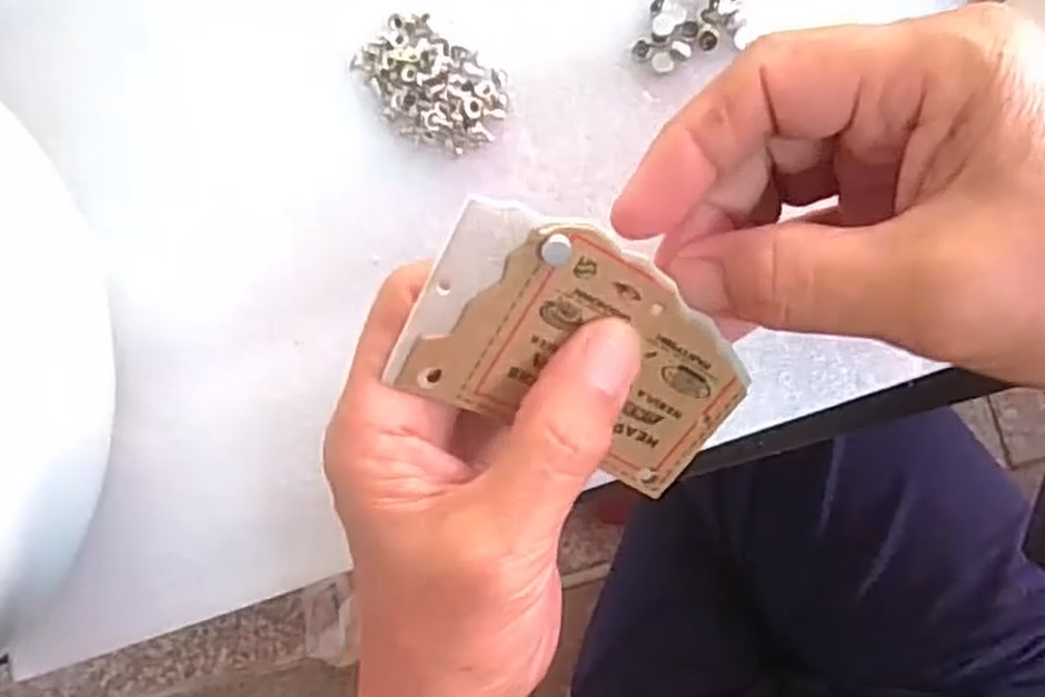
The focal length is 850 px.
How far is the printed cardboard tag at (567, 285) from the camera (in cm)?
20.9
